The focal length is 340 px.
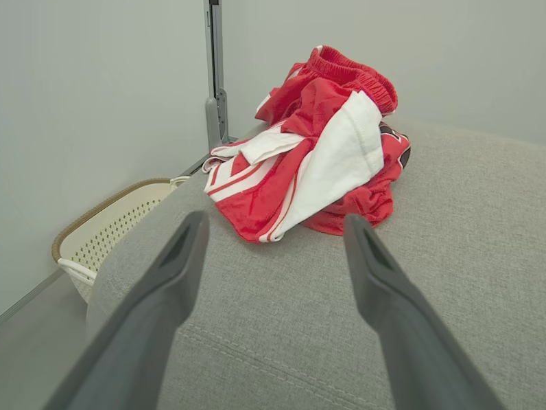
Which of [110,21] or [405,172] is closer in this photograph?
[405,172]

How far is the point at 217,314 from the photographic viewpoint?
0.253m

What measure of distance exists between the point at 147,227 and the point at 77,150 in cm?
38.1

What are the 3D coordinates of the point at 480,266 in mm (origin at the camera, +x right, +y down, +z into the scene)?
(171, 51, 276)

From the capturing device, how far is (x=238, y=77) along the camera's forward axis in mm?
1039

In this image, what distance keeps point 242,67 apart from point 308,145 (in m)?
0.782

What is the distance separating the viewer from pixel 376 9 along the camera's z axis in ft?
2.657

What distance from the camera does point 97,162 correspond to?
65.3cm

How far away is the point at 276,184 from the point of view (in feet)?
1.030

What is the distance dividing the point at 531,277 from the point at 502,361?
0.086 metres

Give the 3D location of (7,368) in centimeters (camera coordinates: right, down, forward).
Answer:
(-42.7, 26.4, 51.1)

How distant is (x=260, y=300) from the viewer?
257 mm

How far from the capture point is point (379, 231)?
0.305 metres

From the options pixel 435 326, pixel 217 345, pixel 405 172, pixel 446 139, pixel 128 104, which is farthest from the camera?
pixel 128 104

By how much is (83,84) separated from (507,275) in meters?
0.665

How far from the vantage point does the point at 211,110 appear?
97.2 cm

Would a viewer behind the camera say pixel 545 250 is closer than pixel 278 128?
Yes
